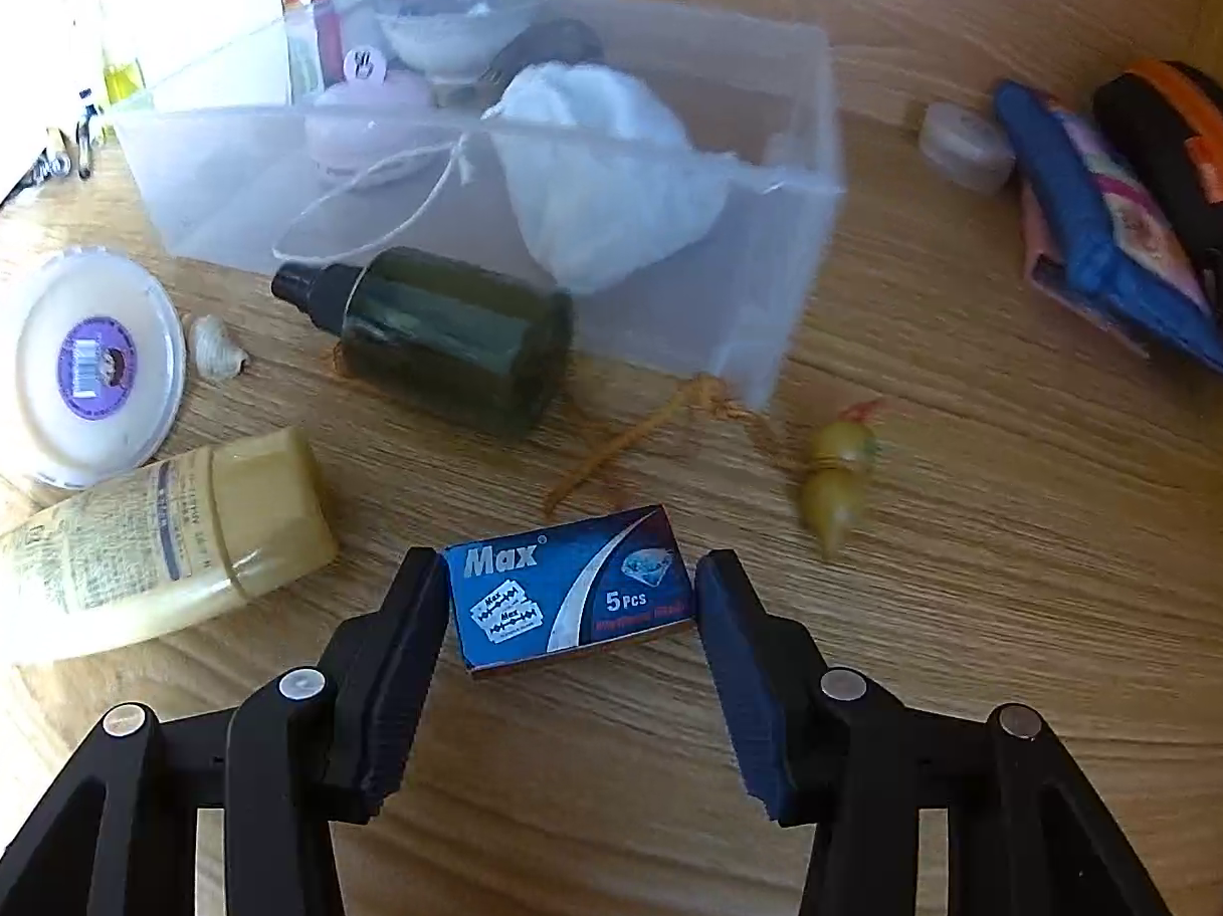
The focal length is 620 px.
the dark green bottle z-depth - 14.4cm
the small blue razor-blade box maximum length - 4.6cm
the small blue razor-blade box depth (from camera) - 11.5cm
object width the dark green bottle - 3.7cm
